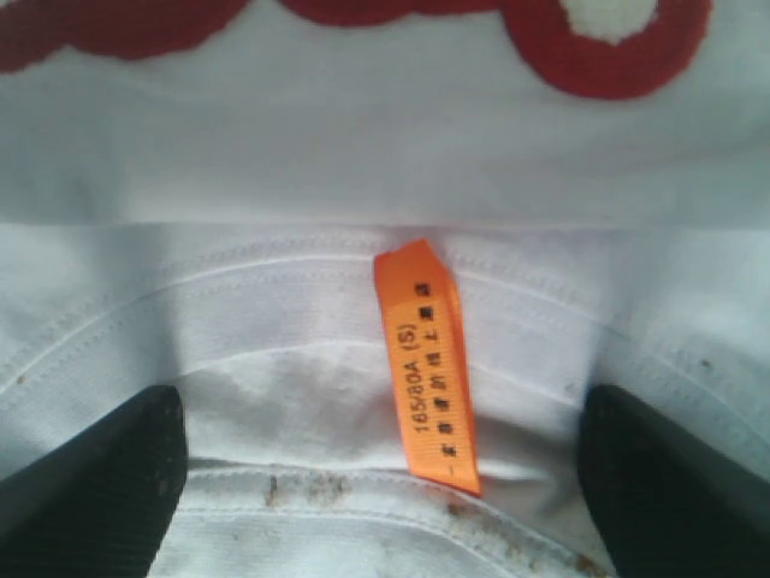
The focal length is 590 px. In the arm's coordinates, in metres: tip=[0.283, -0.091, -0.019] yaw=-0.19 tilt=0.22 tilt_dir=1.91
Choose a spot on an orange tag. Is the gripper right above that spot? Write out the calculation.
Orange tag: pixel (426, 363)
Spot straight below the gripper: (381, 423)
Gap right in the image ~ 0.008 m
Gap up in the image ~ 0.017 m
Image right, in the arm's axes = (cos(yaw), sin(yaw)) = (cos(-0.19), sin(-0.19)) = (0.982, -0.189)
Image up, in the arm's axes = (-sin(yaw), cos(yaw)) = (0.189, 0.982)
Move = gap right * image right + gap up * image up = 0.008 * (0.982, -0.189) + 0.017 * (0.189, 0.982) = (0.011, 0.015) m
Goal = tip + move = (0.283, -0.091) + (0.011, 0.015) = (0.294, -0.076) m
Distance to move = sqrt(0.011**2 + 0.015**2) = 0.019 m
Lined up (within 0.02 m)? 0.019 < 0.02, so yes
